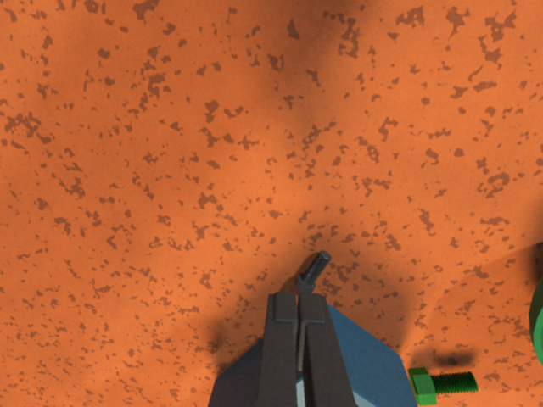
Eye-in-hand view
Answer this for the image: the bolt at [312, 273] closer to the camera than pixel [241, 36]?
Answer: No
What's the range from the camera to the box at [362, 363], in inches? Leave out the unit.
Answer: 6.5
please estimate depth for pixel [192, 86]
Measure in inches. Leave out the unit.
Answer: 5.7
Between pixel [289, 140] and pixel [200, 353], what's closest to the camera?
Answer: pixel [289, 140]
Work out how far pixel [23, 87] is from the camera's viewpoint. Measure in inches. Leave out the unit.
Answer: 6.0
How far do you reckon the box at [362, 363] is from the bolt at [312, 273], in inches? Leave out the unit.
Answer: 2.2
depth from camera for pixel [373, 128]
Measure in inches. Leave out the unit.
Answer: 5.7
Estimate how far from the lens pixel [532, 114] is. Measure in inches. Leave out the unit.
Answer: 5.3
